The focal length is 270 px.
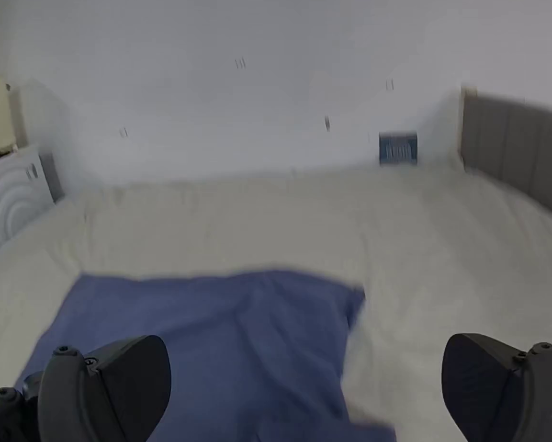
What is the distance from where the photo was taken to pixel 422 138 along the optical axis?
1.04 m

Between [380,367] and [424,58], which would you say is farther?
[424,58]

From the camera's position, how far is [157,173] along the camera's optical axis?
1257 mm

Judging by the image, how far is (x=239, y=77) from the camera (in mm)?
1019

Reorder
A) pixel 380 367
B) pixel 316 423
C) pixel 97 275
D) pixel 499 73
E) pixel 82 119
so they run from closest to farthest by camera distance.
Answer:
1. pixel 316 423
2. pixel 380 367
3. pixel 97 275
4. pixel 499 73
5. pixel 82 119

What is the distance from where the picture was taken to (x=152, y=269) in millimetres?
594

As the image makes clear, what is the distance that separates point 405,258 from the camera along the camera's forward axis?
0.51 metres

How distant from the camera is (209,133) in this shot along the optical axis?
3.753ft

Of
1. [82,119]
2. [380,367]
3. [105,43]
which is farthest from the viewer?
[82,119]

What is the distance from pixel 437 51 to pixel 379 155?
541mm

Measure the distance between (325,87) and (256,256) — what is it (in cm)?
77.8

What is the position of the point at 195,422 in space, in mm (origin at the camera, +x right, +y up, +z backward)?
(-114, -263, -288)

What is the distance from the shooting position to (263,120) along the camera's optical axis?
43.16 inches

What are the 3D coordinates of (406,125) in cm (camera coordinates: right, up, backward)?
(55.6, 41.4, -103.1)

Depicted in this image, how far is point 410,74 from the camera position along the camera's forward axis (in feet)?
3.04

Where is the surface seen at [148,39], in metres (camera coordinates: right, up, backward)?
(-0.599, 0.789, -0.960)

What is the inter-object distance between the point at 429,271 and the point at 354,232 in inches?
8.33

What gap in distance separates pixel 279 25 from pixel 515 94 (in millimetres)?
1153

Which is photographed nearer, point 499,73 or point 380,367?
point 380,367

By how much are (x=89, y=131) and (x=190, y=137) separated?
0.62 m

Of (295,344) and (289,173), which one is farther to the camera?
(289,173)

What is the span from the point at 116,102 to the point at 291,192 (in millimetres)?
985

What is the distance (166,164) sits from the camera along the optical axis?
122.9cm
